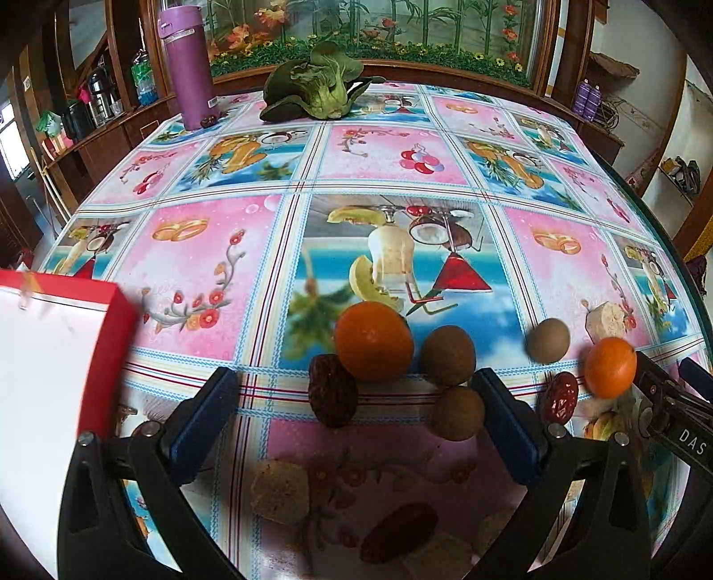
1. Which statement about distance from the camera is true: the purple bottle at (191,103) is nearer or the brown round fruit at (446,361) is nearer?
[A] the purple bottle is nearer
[B] the brown round fruit is nearer
B
2. If a background remover erased everything farther away than the nearer of the orange at (372,339) and the purple bottle at (191,103), would the orange at (372,339) survive?
[A] no
[B] yes
B
3. With the camera looking straight north, which compass direction, east or west, leads from the brown round fruit at (446,361) toward the purple bottle at (191,103)?
[A] west
[B] east
A
4. If a line-scan sensor read this frame column by column starting from the left edge, which would it capture first, the purple bottle at (191,103) or the brown round fruit at (446,361)?
[A] the purple bottle
[B] the brown round fruit
A
